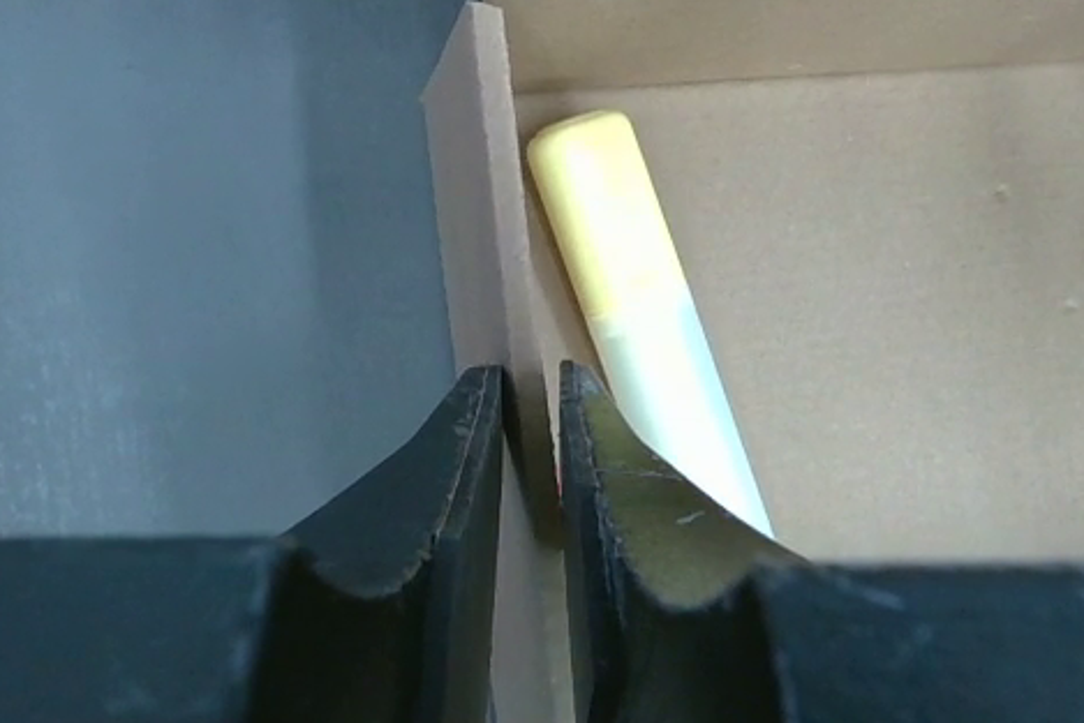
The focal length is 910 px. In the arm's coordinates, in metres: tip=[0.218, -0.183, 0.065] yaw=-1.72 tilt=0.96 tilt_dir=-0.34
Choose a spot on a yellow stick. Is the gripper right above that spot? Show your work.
Yellow stick: at (639, 296)
Where the gripper would land: (528, 387)
Error right in the picture: about 0.033 m
Error up in the picture: about 0.017 m
Picture right, in the arm's axes = (cos(yaw), sin(yaw)) = (cos(-1.72), sin(-1.72)) = (-0.149, -0.989)
Picture up, in the arm's axes = (-sin(yaw), cos(yaw)) = (0.989, -0.149)
Move = error right * picture right + error up * picture up = 0.033 * (-0.149, -0.989) + 0.017 * (0.989, -0.149) = (0.012, -0.035) m
Goal = tip + move = (0.218, -0.183) + (0.012, -0.035) = (0.230, -0.218) m
Distance to move = sqrt(0.012^2 + (-0.035)^2) = 0.037 m
Lined up (within 0.02 m)? 0.037 >= 0.02, so no
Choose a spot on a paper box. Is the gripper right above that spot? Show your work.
Paper box: at (927, 296)
Where the gripper would land: (528, 387)
Error right in the picture: about 0.115 m
Error up in the picture: about 0.018 m
Picture right, in the arm's axes = (cos(yaw), sin(yaw)) = (cos(-1.72), sin(-1.72)) = (-0.149, -0.989)
Picture up, in the arm's axes = (-sin(yaw), cos(yaw)) = (0.989, -0.149)
Move = error right * picture right + error up * picture up = 0.115 * (-0.149, -0.989) + 0.018 * (0.989, -0.149) = (0.001, -0.116) m
Goal = tip + move = (0.218, -0.183) + (0.001, -0.116) = (0.219, -0.299) m
Distance to move = sqrt(0.001^2 + (-0.116)^2) = 0.116 m
Lined up (within 0.02 m)? 0.116 >= 0.02, so no
